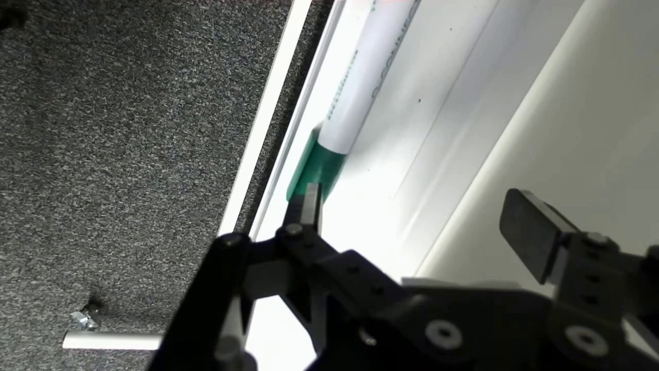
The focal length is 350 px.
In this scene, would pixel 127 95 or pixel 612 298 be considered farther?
pixel 127 95

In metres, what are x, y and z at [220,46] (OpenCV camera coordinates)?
(-0.219, -0.293, 0.745)

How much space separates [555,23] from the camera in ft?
0.530

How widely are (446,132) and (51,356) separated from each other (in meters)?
1.286

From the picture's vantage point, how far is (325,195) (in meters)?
0.181

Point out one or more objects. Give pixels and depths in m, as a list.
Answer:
- ledge [391,206]: 0.208 m
- green marker [355,98]: 0.159 m

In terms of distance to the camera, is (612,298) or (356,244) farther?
(356,244)

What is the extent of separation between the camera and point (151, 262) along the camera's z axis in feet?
3.109

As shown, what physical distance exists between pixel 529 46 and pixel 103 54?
775mm

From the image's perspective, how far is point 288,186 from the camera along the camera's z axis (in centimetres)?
18.2

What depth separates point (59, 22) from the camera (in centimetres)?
65.5

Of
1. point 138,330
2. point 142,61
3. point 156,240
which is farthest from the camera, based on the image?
point 138,330

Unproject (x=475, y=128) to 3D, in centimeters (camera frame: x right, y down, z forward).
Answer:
(7.8, -2.9, 18.2)

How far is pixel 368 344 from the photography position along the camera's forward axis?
0.080 meters

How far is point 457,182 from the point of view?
0.626 ft

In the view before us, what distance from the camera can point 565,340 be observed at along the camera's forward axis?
0.071 meters

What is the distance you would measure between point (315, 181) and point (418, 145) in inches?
2.48

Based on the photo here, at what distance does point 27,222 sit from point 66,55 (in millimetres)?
407
